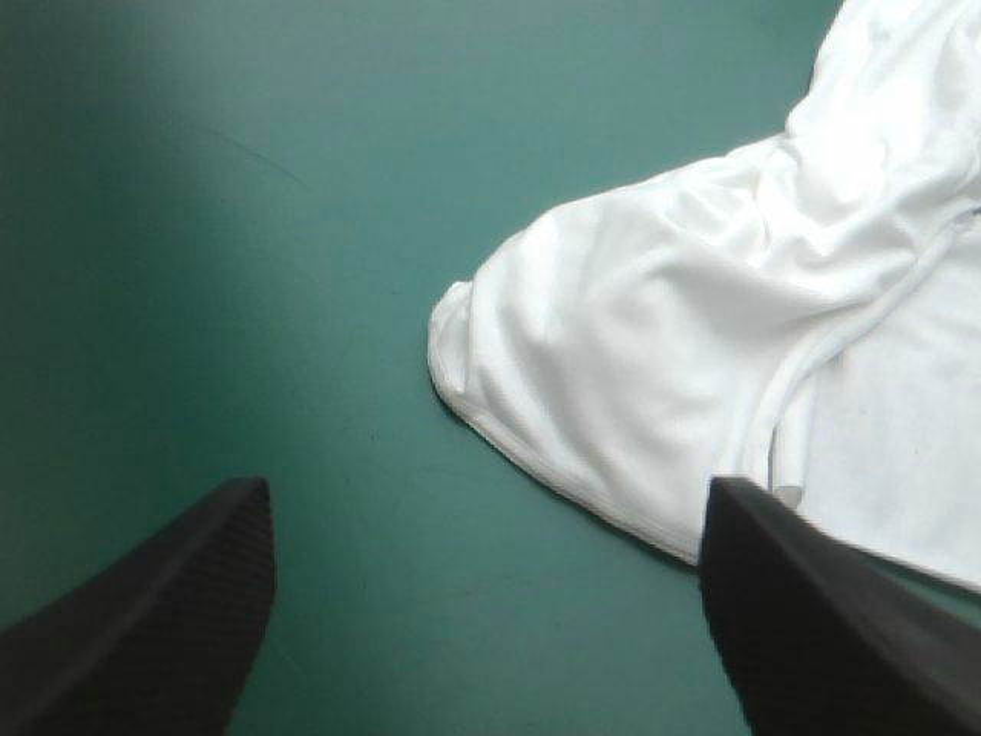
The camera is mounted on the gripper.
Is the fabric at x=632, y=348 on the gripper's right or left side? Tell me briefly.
Right, as far as I can tell.
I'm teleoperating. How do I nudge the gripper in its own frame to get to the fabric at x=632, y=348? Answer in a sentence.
The gripper should go 54 mm right, 33 mm down and 155 mm forward.
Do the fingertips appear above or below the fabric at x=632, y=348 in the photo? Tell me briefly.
In the photo, the fingertips are below the fabric at x=632, y=348.
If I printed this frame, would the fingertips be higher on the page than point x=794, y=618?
Yes.
